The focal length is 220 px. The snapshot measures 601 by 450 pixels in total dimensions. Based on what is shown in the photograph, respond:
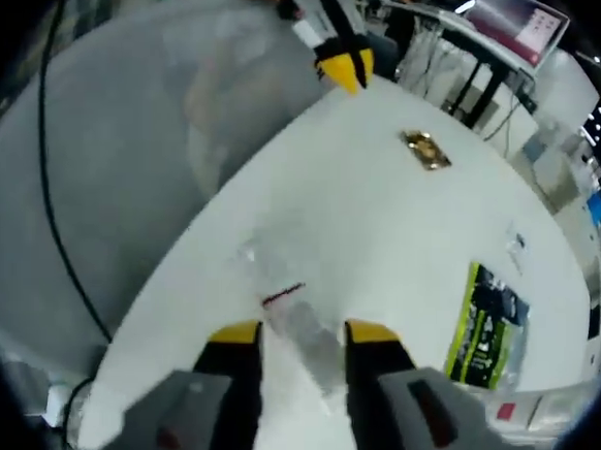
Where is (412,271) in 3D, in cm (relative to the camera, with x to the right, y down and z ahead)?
(8.8, 3.7, 15.2)

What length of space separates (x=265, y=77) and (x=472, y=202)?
0.34 m

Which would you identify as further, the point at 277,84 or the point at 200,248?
the point at 277,84

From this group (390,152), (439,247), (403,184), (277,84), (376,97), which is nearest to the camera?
(439,247)

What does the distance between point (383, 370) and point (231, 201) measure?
0.496 feet

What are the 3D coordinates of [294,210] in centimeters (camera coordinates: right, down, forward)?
(-0.4, -1.2, 16.7)

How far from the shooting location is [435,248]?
0.537ft

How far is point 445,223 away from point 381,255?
0.09m

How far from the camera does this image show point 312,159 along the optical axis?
193 millimetres

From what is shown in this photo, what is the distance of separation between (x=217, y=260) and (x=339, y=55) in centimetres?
20.9

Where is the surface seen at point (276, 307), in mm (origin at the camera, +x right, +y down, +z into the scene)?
(-13, 43, 108)

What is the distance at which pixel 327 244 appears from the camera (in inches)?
6.16

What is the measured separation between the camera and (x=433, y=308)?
139 millimetres

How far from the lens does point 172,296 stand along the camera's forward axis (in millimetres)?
127

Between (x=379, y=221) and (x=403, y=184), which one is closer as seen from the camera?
(x=379, y=221)

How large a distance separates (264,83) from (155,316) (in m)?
0.33

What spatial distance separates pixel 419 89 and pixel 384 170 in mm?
1652

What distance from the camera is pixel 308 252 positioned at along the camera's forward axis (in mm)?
152

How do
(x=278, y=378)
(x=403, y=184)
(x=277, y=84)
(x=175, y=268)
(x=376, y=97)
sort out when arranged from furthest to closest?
(x=277, y=84) → (x=376, y=97) → (x=403, y=184) → (x=175, y=268) → (x=278, y=378)

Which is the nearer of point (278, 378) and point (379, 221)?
point (278, 378)

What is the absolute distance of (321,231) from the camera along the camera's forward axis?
0.526 ft

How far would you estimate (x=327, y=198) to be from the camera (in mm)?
174

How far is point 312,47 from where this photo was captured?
0.15 meters
